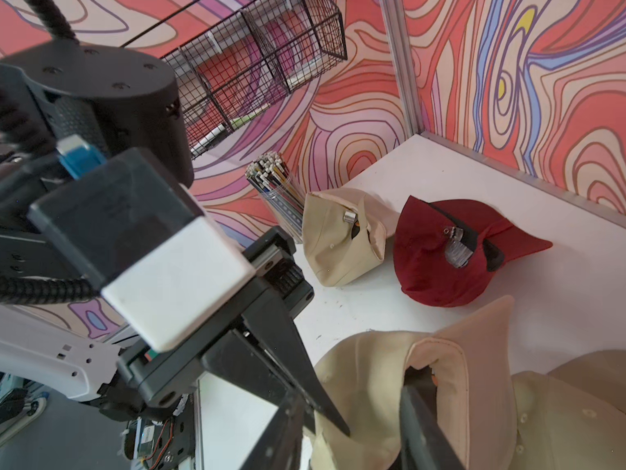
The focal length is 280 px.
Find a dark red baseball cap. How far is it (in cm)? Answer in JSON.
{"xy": [450, 232], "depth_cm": 46.5}
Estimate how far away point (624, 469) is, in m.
0.20
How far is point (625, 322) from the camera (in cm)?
33.9
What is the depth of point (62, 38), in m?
0.14
